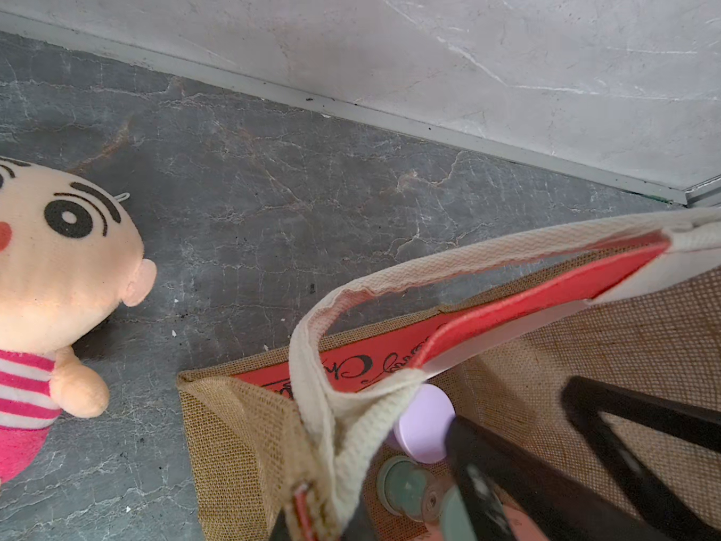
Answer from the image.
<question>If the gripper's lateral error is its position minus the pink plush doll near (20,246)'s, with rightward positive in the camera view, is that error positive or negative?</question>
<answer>positive</answer>
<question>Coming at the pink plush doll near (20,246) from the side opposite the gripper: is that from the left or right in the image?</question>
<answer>left</answer>
